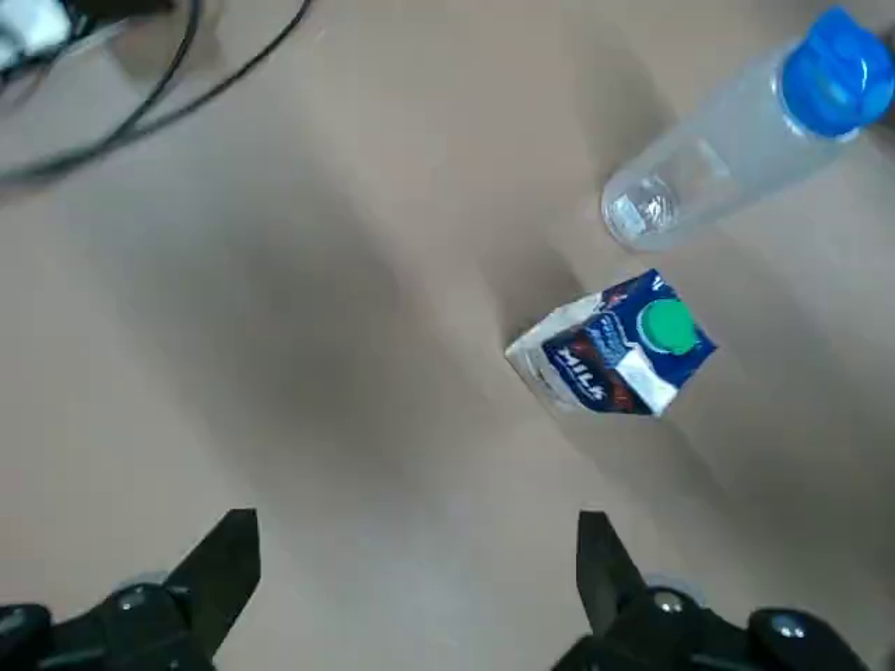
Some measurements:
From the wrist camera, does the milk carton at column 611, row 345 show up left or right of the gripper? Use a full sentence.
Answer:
Relative to my fingers, the milk carton is on my right.
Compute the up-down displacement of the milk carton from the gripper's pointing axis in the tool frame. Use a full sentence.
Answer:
Relative to where the jaws point in the wrist view, the milk carton is 2.6 cm up.
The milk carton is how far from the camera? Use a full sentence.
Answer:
The depth of the milk carton is 33.2 cm.
